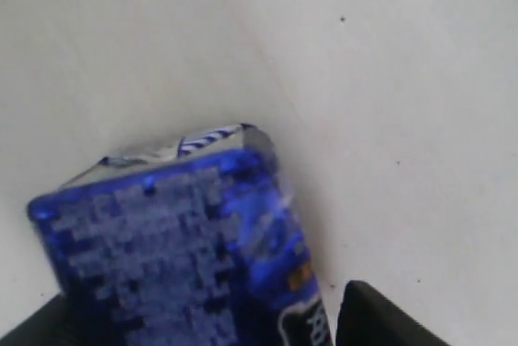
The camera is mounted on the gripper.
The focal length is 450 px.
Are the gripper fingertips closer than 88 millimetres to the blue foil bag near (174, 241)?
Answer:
Yes
